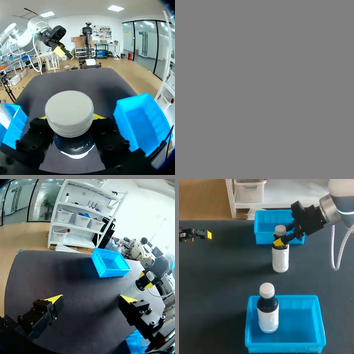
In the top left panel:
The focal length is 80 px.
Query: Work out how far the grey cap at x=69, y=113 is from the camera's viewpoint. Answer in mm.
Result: Around 65 millimeters.
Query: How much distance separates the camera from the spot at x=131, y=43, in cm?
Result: Roughly 340.5 centimeters.
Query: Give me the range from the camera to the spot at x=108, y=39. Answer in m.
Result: 3.790 meters or so.
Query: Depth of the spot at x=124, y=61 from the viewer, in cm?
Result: It's about 338.6 centimeters away.
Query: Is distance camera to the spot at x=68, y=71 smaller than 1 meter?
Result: Yes
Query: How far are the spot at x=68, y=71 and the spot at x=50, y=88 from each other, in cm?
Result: Around 22.8 centimeters, point to point.
